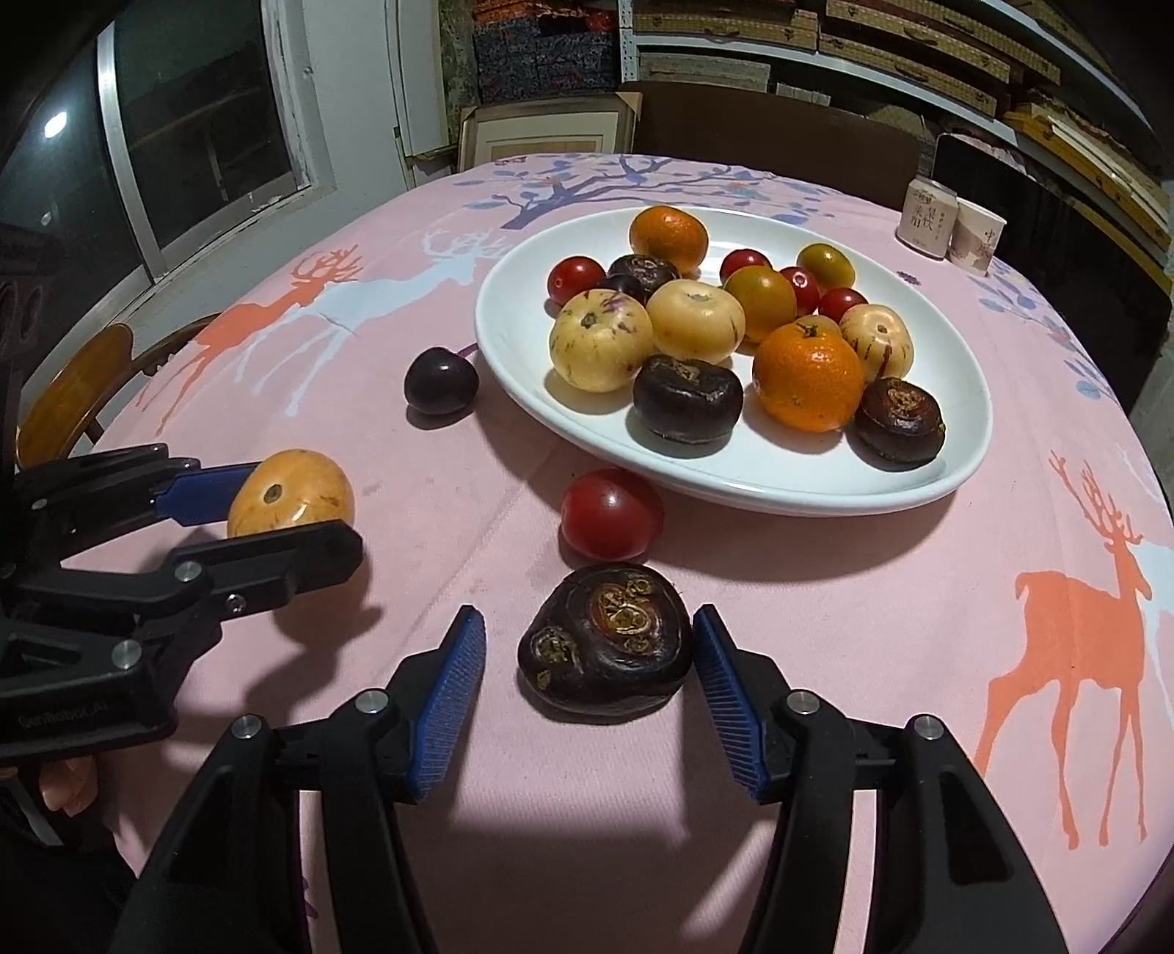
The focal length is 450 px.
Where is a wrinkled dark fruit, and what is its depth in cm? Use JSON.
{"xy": [605, 647], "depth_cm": 10.6}
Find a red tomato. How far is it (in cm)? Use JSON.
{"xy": [613, 514], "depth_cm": 13.1}
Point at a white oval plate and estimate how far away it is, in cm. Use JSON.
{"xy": [772, 468], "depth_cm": 15.9}
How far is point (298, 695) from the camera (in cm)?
11.6
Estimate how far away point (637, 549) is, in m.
0.136
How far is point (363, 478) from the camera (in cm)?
17.3
